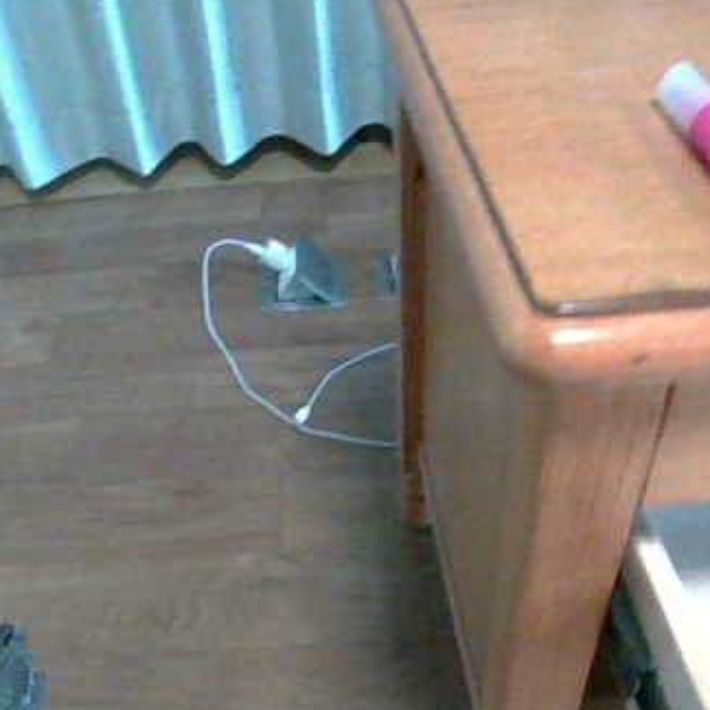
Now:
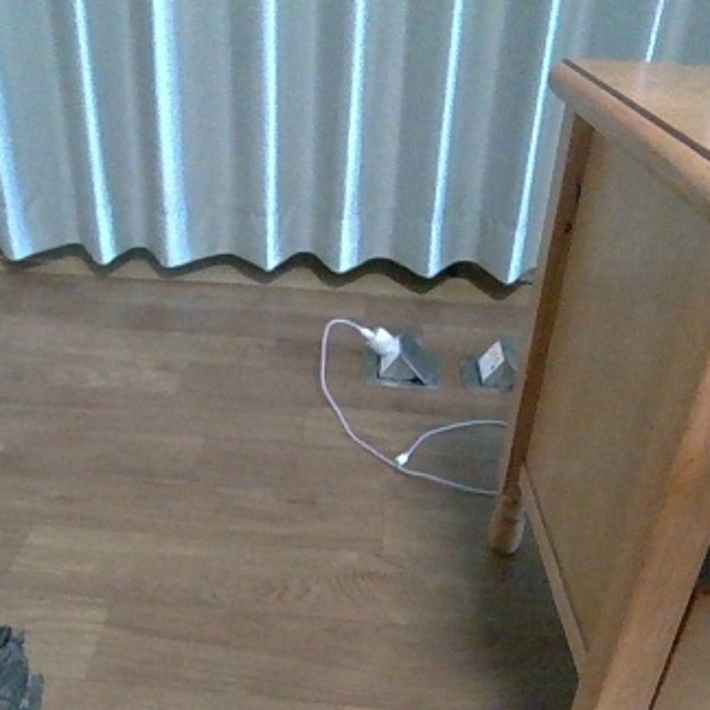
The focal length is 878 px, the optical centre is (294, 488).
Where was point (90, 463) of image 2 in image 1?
out of view
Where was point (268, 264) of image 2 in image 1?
[144, 167]
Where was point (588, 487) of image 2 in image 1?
[461, 540]
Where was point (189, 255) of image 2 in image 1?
[55, 168]
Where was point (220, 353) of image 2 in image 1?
[96, 298]
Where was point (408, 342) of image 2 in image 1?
[307, 250]
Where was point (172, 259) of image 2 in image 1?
[35, 178]
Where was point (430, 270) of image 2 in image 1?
[330, 146]
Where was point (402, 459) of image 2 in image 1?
[302, 414]
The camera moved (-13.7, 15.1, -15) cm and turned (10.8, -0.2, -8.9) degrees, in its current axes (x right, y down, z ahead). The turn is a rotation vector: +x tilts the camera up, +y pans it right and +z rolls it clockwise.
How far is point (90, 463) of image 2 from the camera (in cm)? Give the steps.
Match in image 1: out of view, so can't triangulate
Depth: about 117.6 cm
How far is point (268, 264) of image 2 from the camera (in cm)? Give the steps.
Match in image 1: (144, 167)
Lens distortion: small
Corrected for the turn = (144, 167) rotated by (-10.8, 0.2, 8.9) degrees = (191, 326)
Shift in x = 191 - 268 = -77 px
Pixels from centre = 191 - 294 = -103 px
Depth = (focal length * move right - pixels from centre * move ahead) / shift = (878 * (-13.7) - (-103) * (-15)) / (-77) = (-12028.6 - 1545) / (-77) = -13573.6 / (-77) = 176.3 cm
